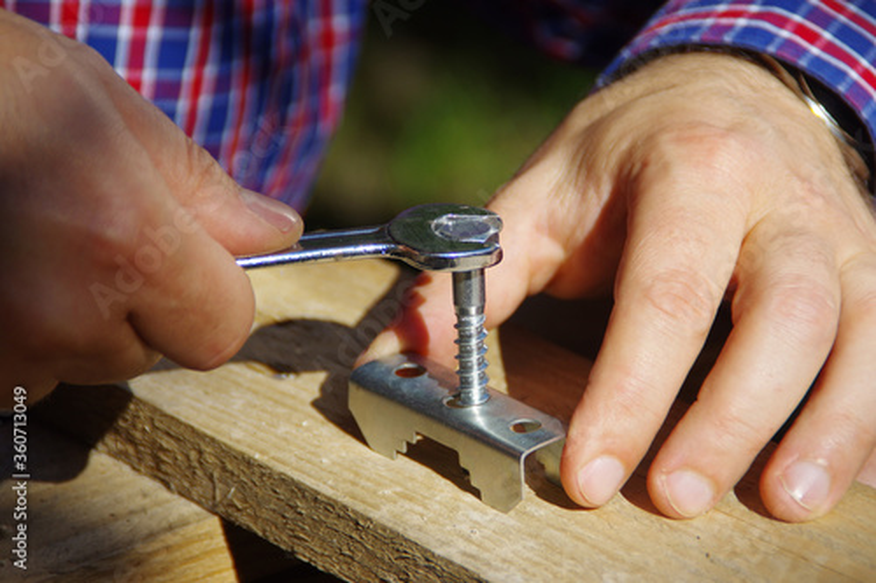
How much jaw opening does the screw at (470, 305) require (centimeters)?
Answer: Close to 0.7 centimeters.
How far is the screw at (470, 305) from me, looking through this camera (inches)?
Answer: Depth: 13.4 inches.
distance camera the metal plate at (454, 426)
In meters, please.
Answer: 0.334 meters or so.
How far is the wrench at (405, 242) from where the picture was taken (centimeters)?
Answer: The wrench at (405, 242) sits about 33.7 centimeters away.
